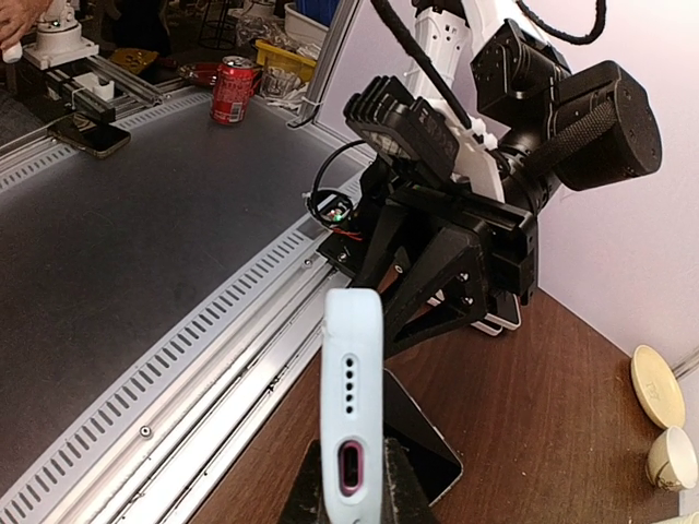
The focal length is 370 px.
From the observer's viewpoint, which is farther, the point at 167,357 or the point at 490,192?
the point at 167,357

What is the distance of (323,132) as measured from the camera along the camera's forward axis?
2.297 ft

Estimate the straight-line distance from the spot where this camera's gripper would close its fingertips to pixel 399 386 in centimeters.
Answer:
30.3

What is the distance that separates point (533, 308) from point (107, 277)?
0.62 meters

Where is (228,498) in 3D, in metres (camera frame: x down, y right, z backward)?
(0.198, -0.105, -0.252)

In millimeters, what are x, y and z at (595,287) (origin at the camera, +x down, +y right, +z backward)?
(56, 479, -630)

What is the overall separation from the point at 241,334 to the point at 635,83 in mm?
393

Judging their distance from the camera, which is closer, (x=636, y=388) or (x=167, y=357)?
(x=167, y=357)

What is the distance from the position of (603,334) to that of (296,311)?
66.5 centimetres

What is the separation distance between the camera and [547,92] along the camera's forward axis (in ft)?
0.68

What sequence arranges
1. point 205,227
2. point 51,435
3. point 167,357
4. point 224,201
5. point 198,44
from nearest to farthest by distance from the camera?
point 51,435
point 167,357
point 205,227
point 224,201
point 198,44

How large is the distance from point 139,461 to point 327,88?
0.67 meters

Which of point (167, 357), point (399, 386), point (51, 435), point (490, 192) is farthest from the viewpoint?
point (399, 386)

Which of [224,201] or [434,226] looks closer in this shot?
[434,226]

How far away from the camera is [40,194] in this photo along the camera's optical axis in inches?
14.22

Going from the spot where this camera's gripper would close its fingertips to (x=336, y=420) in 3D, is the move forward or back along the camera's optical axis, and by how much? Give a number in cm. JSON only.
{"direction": "back", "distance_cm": 2.1}

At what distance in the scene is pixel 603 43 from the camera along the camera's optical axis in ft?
1.36

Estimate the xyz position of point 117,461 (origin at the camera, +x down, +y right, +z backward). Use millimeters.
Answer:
(167, -197, -232)

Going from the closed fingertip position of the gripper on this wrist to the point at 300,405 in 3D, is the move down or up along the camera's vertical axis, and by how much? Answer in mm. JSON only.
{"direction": "down", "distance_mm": 86}

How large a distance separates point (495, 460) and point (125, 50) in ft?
5.82

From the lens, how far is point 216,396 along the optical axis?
1.016ft

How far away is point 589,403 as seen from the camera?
47.3 cm

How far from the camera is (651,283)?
568 mm

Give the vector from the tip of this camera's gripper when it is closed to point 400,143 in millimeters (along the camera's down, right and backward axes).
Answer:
(-104, 18, -59)

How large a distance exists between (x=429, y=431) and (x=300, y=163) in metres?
0.46

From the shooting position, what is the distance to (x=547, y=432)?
0.41m

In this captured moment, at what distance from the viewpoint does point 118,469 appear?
22.8 centimetres
